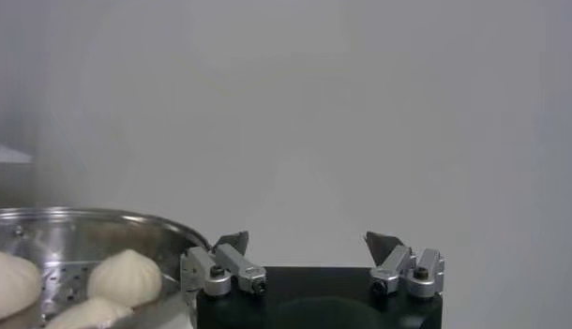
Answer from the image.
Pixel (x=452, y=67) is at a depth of 43.2 cm.
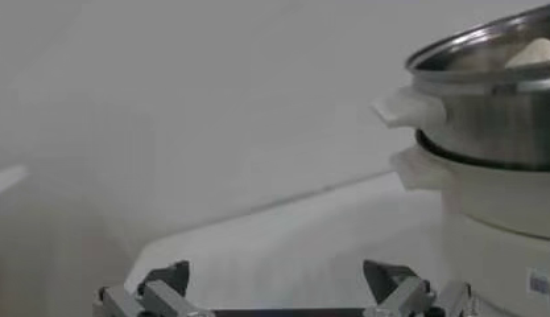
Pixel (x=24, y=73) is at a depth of 69.7 cm.
